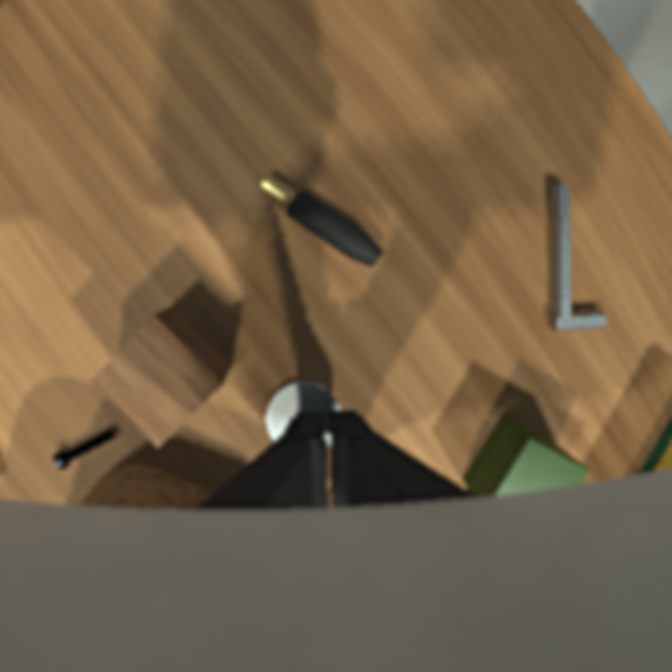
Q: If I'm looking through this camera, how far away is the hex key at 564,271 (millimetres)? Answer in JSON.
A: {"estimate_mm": 175}
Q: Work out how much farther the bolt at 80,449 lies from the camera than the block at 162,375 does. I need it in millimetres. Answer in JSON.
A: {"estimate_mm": 23}
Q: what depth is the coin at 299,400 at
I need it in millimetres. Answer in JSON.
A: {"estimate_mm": 178}
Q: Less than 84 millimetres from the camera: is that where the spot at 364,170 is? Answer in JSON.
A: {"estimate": false}
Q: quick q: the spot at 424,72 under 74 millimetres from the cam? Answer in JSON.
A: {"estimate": false}
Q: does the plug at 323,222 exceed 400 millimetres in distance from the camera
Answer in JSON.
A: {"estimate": false}
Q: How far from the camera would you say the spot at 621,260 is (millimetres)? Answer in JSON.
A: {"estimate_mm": 182}
